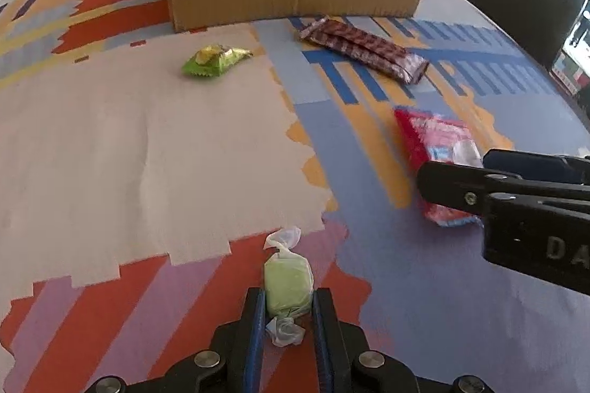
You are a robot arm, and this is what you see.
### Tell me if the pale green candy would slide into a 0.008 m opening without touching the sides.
Nope.

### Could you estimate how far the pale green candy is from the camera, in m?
0.122 m.

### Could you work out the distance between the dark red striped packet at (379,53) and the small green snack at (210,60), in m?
0.120 m.

